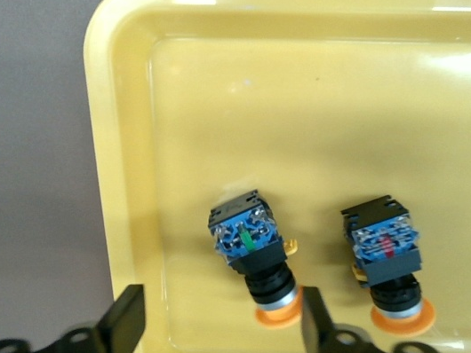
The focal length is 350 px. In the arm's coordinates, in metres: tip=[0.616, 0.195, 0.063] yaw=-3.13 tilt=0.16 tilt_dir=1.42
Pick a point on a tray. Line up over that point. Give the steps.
Tray: at (122, 138)
Going straight down, the gripper lands at: (230, 262)
Error right in the picture ≈ -0.056 m
Error up in the picture ≈ 0.071 m
Picture right, in the arm's axes = (cos(yaw), sin(yaw)) = (cos(-3.13), sin(-3.13)) = (-1.000, -0.012)
Picture up, in the arm's axes = (-sin(yaw), cos(yaw)) = (0.012, -1.000)
Move = error right · picture right + error up · picture up = -0.056 · (-1.000, -0.012) + 0.071 · (0.012, -1.000) = (0.057, -0.070) m
Goal = tip + move = (0.616, 0.195) + (0.057, -0.070) = (0.673, 0.125) m
Distance to move = √(0.057² + (-0.070)²) = 0.090 m
Lined up before the move (within 0.02 m)? 0.090 ≥ 0.02, so no
